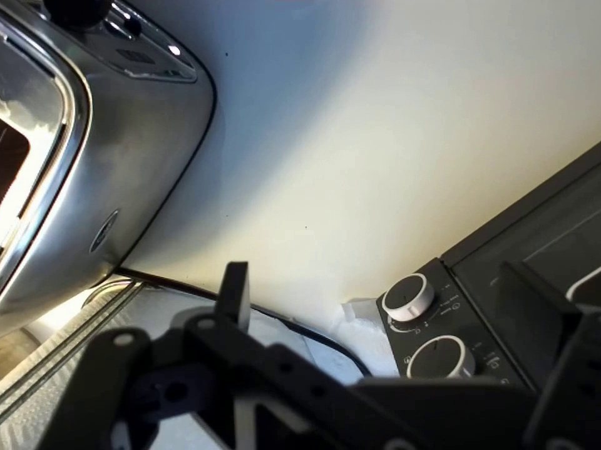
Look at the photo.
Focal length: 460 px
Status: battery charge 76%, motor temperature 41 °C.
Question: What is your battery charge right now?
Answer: My battery charge is 76%.

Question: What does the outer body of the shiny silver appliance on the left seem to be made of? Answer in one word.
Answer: Metal

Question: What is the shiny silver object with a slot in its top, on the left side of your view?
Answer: It looks like a toaster.

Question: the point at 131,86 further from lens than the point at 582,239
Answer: Nope

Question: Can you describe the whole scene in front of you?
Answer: A shiny silver appliance sits on the left and a black appliance with two round, light-rimmed knobs is on the right, with a smooth white surface between them. A dark cable runs along the edge of the white surface. Black gripper parts fill much of the bottom of the view.

